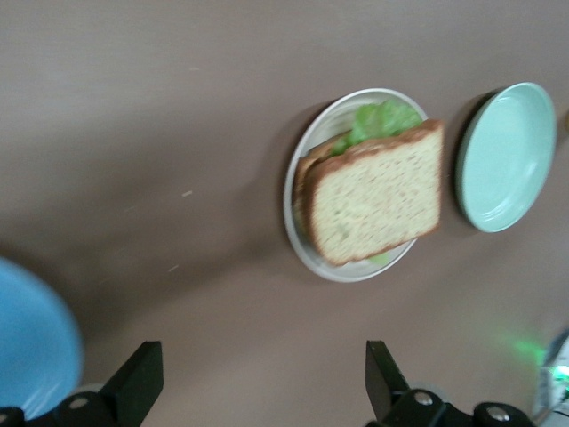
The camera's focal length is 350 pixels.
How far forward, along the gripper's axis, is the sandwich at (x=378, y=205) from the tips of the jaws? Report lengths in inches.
Close to 7 in.
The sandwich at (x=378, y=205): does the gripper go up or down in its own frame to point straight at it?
Shift up.
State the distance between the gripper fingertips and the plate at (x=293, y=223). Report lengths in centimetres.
Close to 18 cm.
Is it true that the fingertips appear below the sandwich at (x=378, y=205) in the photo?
Yes.
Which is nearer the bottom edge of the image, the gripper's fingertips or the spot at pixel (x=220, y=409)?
The spot at pixel (x=220, y=409) is closer to the bottom edge than the gripper's fingertips.
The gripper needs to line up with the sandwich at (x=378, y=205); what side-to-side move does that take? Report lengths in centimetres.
10 cm to the right, roughly.
